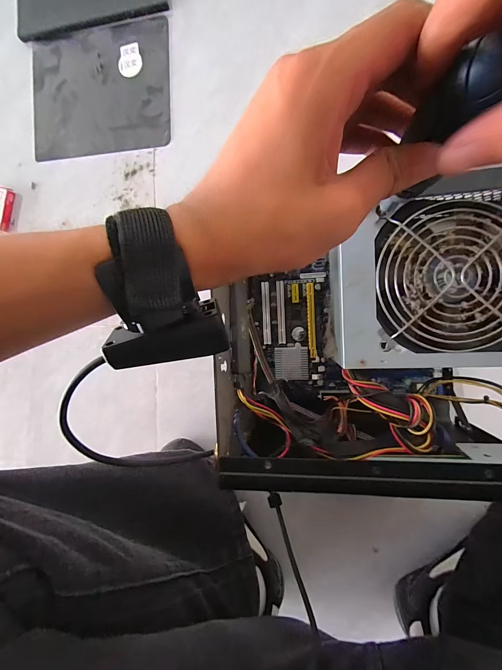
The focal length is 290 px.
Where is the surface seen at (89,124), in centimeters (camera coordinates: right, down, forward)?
(-26.0, -33.8, 46.7)

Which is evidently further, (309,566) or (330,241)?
(309,566)

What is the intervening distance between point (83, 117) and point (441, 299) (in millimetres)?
580

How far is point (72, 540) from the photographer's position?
163 millimetres

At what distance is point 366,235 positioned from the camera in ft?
0.751

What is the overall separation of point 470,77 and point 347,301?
0.144 metres

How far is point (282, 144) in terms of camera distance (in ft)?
0.372

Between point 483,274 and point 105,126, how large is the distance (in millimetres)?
554

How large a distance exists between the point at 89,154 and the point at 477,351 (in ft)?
1.898

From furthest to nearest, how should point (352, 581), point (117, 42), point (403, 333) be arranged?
point (117, 42) → point (352, 581) → point (403, 333)

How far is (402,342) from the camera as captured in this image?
22.9 cm

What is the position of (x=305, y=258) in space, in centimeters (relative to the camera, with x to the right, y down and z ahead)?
(2.6, -3.7, 14.0)

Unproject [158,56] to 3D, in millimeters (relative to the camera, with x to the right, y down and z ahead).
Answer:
(-144, -432, 453)

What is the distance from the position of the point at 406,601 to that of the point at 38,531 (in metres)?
0.442

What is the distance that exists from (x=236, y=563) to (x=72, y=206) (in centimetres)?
57.1

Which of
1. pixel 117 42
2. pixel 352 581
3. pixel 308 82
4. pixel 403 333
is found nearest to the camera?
pixel 308 82

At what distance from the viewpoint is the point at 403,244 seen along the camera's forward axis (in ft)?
0.736

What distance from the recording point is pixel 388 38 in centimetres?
10.3

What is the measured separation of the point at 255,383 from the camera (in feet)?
1.240

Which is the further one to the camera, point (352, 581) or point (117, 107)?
point (117, 107)

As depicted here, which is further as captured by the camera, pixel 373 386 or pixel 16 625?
pixel 373 386

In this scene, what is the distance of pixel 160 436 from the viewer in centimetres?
46.2

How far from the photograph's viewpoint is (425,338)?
0.224 metres
